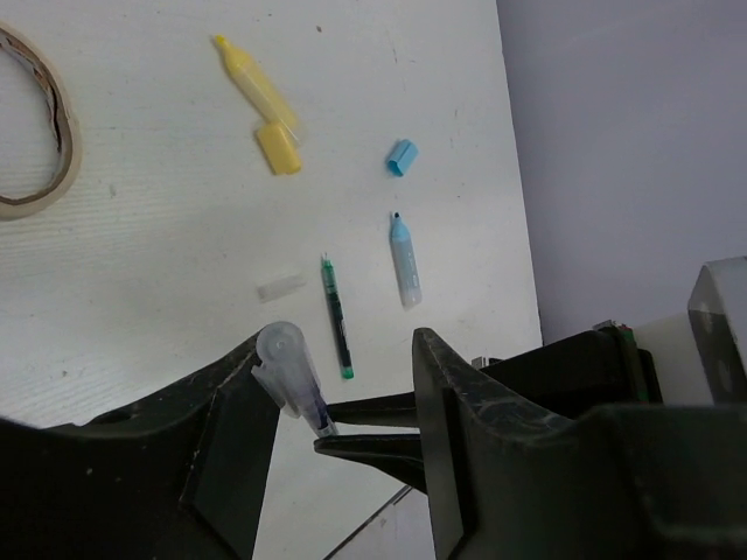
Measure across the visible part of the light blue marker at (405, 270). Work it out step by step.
True span ~ 10.5 cm
Edge pixels: (394, 212), (413, 306)
Apparent span = sqrt((413 - 394)**2 + (306 - 212)**2) = 96 px
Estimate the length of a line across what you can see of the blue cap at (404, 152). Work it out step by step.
True span ~ 4.0 cm
Edge pixels: (392, 172), (411, 142)
Apparent span = sqrt((411 - 392)**2 + (172 - 142)**2) = 36 px
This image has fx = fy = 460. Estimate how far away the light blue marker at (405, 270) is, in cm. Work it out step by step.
Depth = focal length * true span / apparent span = 460 * 10.5 / 96 = 50.3 cm
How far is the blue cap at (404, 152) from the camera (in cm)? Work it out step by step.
Depth = focal length * true span / apparent span = 460 * 4.0 / 36 = 51.1 cm
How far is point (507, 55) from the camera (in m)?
0.75
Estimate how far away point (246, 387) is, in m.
0.10
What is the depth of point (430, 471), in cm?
10.9
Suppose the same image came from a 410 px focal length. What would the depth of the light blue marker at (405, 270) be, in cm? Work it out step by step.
Depth = focal length * true span / apparent span = 410 * 10.5 / 96 = 44.8 cm
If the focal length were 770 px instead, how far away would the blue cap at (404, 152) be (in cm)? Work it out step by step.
Depth = focal length * true span / apparent span = 770 * 4.0 / 36 = 85.6 cm
